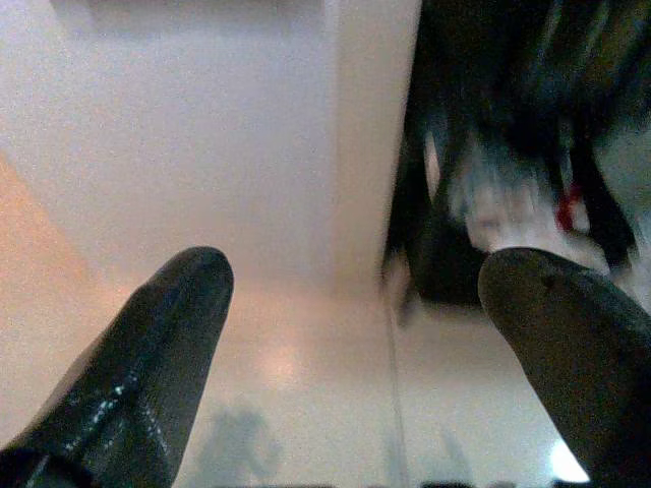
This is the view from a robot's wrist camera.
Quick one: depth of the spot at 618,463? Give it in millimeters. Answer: roughly 68 millimeters
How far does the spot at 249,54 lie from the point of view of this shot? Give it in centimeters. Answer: roughly 51.8 centimeters
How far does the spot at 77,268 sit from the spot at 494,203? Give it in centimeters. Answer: roughly 91.0 centimeters
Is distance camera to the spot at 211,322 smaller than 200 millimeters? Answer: yep
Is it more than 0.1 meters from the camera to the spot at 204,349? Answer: nope
